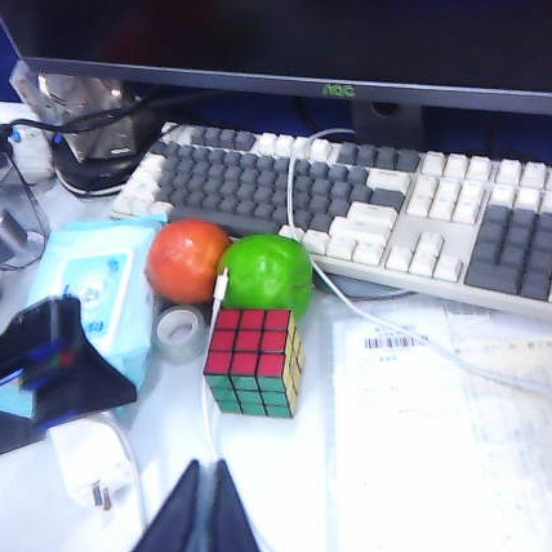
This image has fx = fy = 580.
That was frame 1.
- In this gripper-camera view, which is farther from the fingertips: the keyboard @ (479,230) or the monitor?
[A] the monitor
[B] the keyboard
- [B] the keyboard
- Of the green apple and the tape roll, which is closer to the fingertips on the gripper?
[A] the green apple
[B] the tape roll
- [A] the green apple
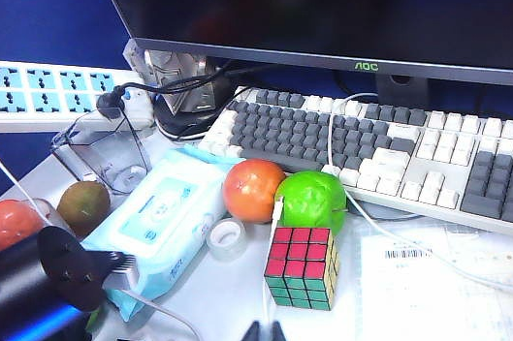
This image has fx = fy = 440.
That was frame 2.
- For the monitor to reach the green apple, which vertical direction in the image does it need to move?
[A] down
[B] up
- [A] down
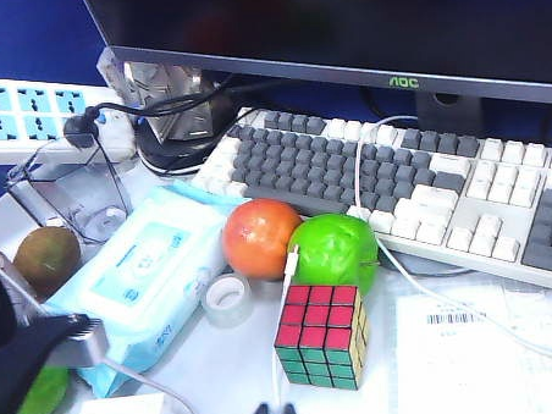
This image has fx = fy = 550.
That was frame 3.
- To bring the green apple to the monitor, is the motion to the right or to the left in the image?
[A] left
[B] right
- [B] right
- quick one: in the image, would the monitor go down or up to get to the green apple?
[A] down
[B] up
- [A] down
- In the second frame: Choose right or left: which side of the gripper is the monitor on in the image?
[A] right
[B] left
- [A] right
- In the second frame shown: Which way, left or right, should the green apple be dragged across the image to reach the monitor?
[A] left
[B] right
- [B] right
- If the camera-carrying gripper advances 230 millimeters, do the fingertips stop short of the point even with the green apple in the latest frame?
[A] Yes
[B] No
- [A] Yes
